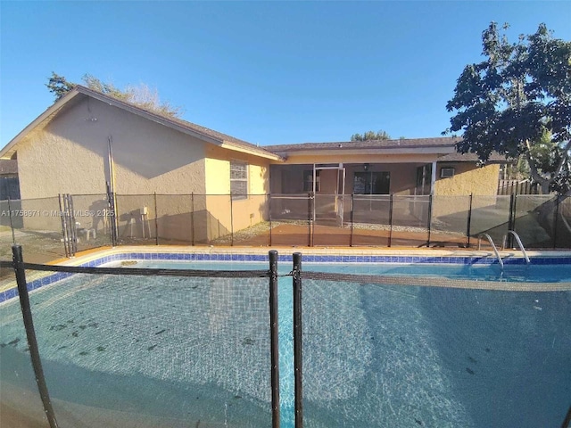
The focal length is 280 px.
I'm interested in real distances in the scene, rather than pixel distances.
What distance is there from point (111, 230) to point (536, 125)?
41.3 feet

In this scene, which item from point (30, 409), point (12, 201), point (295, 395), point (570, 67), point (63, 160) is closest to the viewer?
point (295, 395)

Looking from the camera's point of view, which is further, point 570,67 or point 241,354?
point 570,67

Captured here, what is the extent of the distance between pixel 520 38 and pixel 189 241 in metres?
11.2

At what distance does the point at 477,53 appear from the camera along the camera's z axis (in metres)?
8.66

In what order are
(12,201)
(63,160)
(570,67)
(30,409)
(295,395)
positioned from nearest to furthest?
(295,395), (30,409), (570,67), (12,201), (63,160)

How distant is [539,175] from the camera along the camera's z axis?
8.79 metres

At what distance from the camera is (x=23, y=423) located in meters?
1.99

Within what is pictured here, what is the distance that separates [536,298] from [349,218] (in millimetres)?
8914

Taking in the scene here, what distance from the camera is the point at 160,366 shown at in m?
2.46

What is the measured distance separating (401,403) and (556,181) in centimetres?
1000

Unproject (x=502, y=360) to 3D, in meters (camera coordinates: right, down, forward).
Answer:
(1.85, 1.25, 2.39)

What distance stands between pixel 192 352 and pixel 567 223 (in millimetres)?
10048

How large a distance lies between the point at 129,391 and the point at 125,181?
854 cm

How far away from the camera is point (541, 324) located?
262 cm

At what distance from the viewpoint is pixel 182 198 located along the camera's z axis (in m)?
8.48

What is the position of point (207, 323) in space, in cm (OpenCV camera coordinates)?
(-66, 93, 238)

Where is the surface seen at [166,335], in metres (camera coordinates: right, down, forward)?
(-1.02, 1.04, 2.40)

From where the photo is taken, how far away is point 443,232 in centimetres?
958

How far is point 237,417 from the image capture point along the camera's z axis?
229cm

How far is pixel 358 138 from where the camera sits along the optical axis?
1631 inches

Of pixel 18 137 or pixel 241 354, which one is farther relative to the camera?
pixel 18 137

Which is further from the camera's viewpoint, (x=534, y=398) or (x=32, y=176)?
(x=32, y=176)
